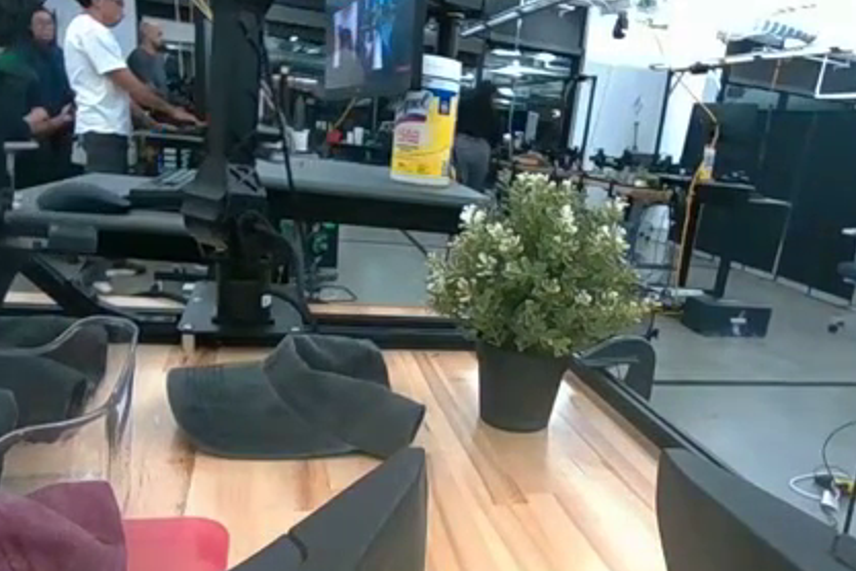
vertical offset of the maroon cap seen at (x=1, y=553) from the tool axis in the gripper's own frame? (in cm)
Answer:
8.2 cm down
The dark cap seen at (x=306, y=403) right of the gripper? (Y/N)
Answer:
N
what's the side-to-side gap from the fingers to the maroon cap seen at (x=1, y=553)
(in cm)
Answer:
17.4 cm to the left
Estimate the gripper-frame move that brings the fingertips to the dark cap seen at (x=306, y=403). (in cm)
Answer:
15.3 cm to the left / 15.9 cm down / 38.3 cm forward
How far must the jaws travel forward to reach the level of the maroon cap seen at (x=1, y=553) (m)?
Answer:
around 0.089 m
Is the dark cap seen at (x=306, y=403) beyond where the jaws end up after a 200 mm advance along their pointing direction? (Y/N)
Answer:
Y
